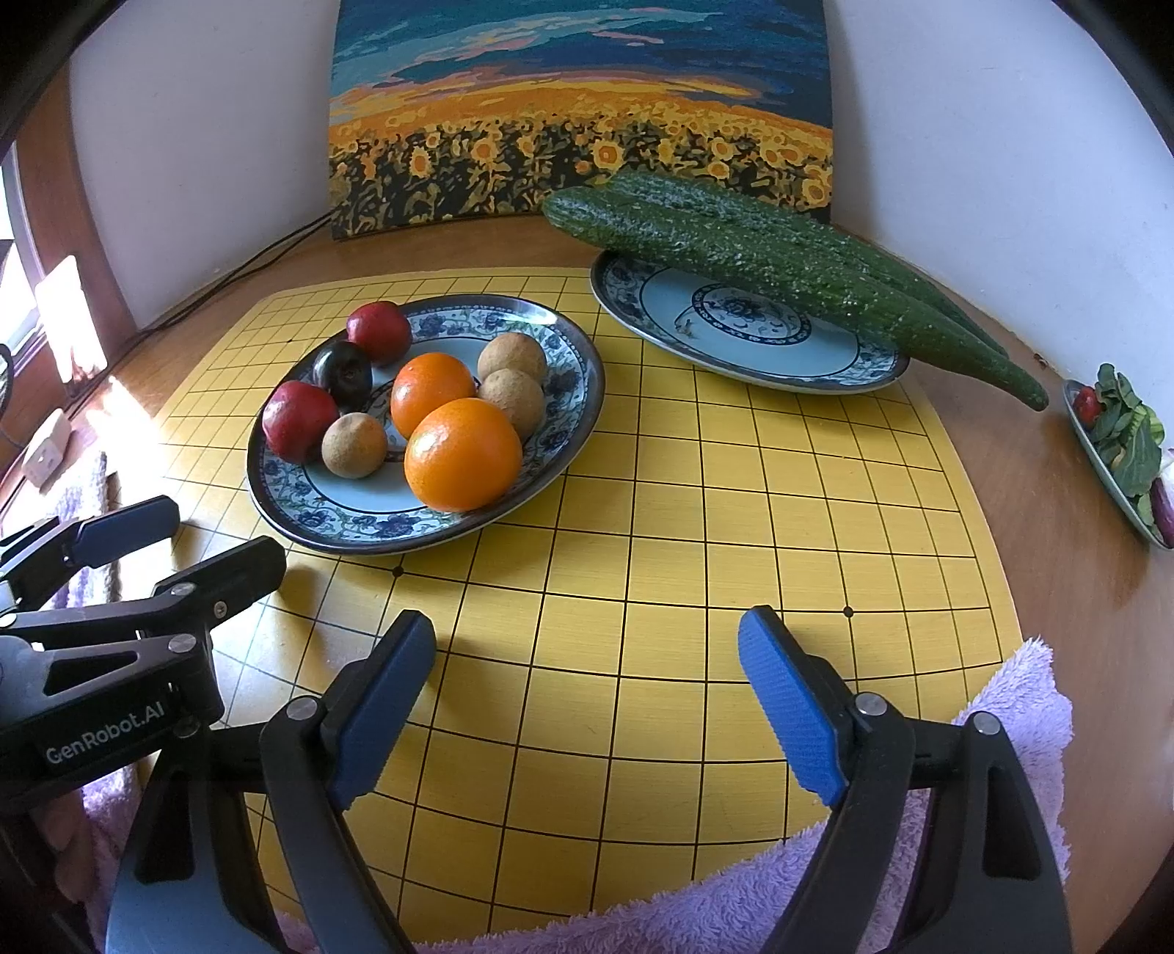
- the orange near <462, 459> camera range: 4.6 in
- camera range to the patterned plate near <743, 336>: 8.0 in
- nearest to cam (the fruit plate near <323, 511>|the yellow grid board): the yellow grid board
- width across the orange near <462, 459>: 1.3 in
